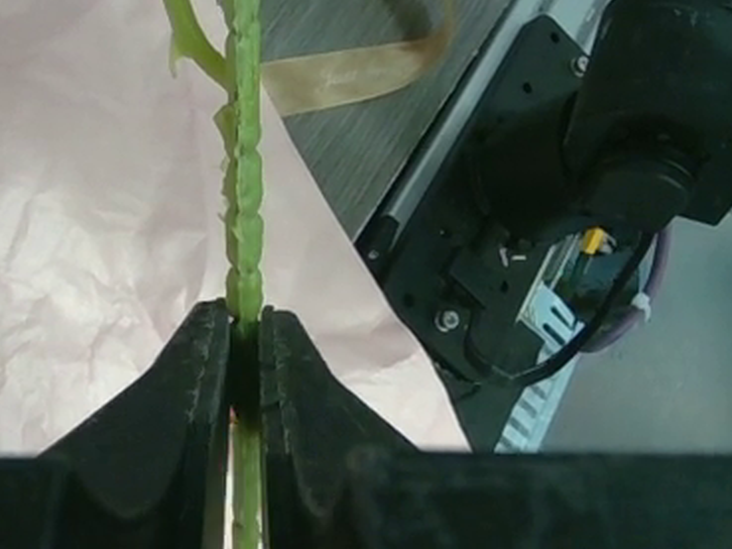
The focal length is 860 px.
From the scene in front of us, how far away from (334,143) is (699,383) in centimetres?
25.4

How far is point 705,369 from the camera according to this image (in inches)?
19.98

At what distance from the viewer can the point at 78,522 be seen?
0.041 meters

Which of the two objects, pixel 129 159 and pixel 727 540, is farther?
pixel 129 159

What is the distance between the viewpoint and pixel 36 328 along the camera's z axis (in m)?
0.305

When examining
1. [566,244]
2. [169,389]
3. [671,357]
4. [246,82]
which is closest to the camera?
[169,389]

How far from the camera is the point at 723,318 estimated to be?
0.524 m

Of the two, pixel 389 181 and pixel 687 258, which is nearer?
pixel 389 181

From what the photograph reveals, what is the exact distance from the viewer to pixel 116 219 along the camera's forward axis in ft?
1.072

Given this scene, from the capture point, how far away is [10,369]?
0.298 metres

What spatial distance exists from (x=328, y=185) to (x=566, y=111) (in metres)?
0.107

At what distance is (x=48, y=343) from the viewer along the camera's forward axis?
30.7cm

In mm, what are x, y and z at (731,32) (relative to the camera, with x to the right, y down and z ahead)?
(132, -89, 326)

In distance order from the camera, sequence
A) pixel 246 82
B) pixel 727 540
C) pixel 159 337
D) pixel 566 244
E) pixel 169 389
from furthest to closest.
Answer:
pixel 566 244
pixel 159 337
pixel 246 82
pixel 169 389
pixel 727 540

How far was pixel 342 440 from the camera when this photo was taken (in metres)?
0.090

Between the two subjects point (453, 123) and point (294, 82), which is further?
point (453, 123)

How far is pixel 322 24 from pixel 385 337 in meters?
0.150

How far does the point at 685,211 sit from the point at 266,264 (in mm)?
166

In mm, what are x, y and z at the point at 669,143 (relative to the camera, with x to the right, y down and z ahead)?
(108, -48, 323)

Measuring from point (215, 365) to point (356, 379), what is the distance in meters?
0.240

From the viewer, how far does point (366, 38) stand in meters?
0.413

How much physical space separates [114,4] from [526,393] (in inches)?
10.38

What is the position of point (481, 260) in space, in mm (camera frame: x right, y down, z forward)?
(53, -7, 417)
